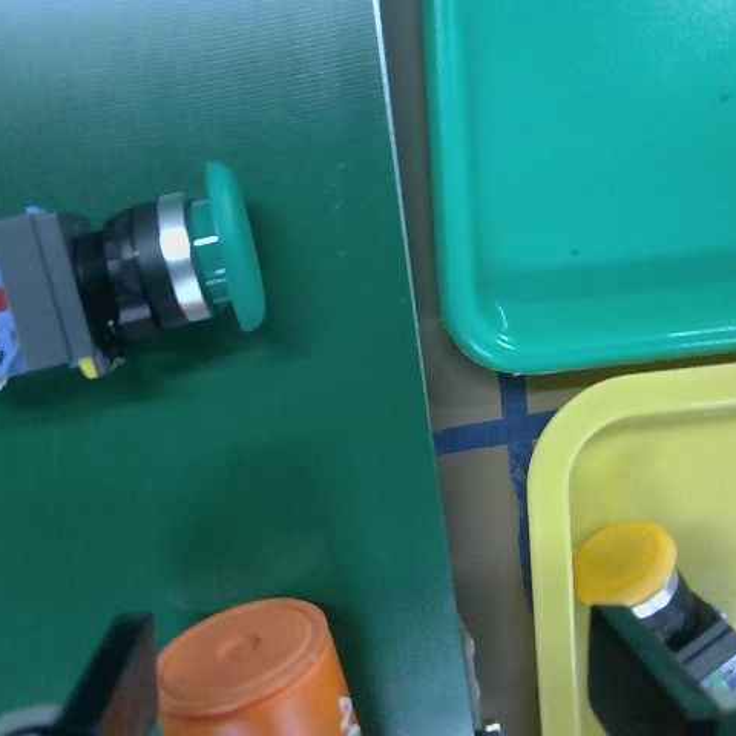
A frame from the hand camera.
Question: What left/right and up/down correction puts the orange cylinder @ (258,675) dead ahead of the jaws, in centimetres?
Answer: 2.4 cm to the left, 1.0 cm down

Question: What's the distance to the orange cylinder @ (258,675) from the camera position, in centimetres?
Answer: Approx. 15.7 cm

